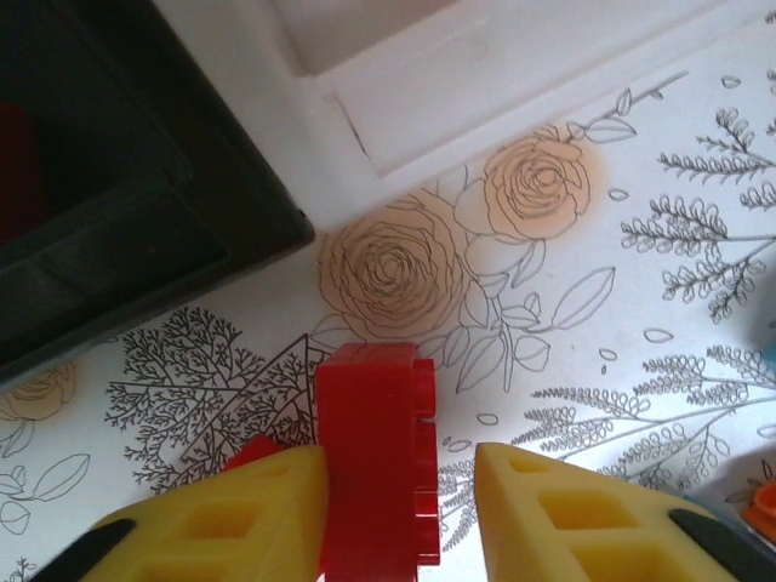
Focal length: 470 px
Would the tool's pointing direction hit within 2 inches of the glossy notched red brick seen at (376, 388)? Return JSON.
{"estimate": true}

